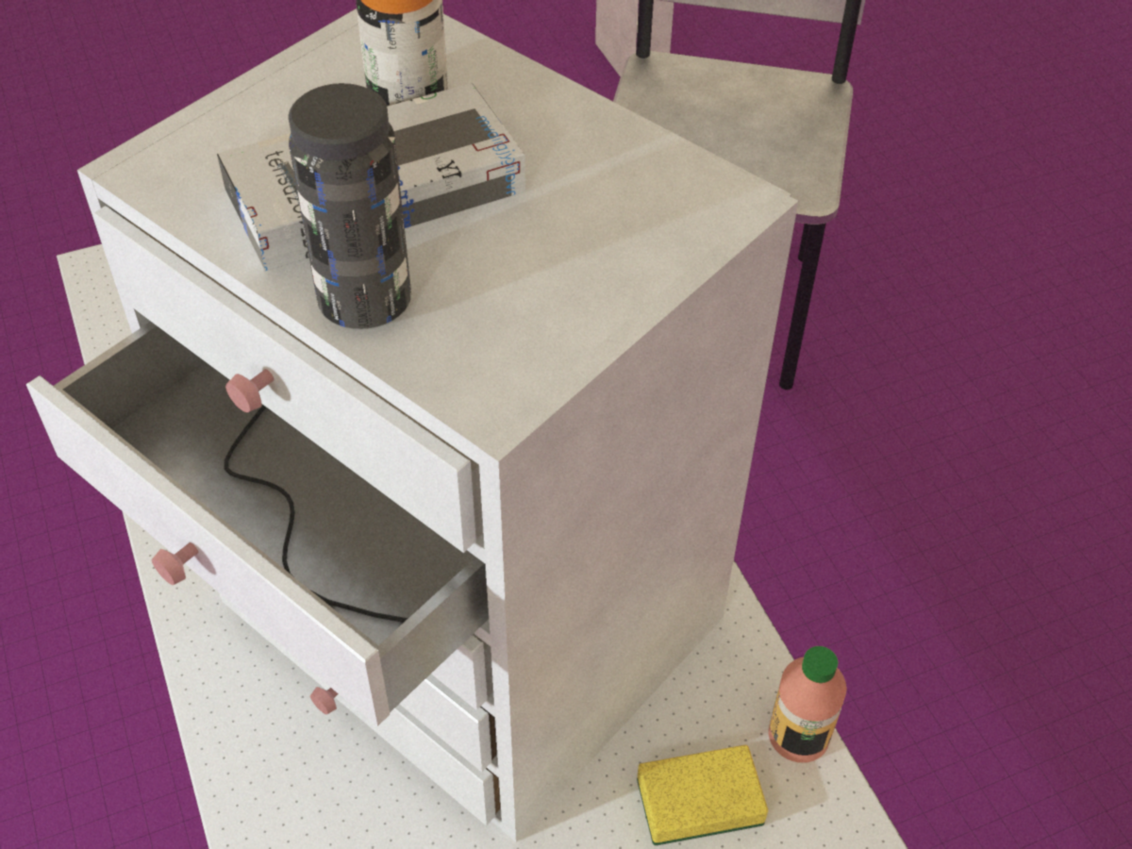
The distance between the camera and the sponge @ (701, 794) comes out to 1.22 meters.
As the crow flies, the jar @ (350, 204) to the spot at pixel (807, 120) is 1.86 meters.
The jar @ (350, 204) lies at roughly 0.79 meters from the camera.
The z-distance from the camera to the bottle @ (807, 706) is 1.20 meters.
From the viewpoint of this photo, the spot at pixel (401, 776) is 1.26 meters away.
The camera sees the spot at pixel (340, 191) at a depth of 0.78 meters.
